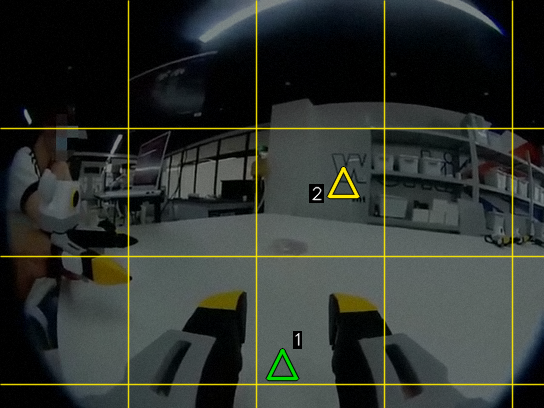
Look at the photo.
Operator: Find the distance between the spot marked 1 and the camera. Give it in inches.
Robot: 4.2
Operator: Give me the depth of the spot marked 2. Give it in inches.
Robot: 104.5
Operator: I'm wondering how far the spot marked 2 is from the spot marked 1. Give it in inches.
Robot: 109.3
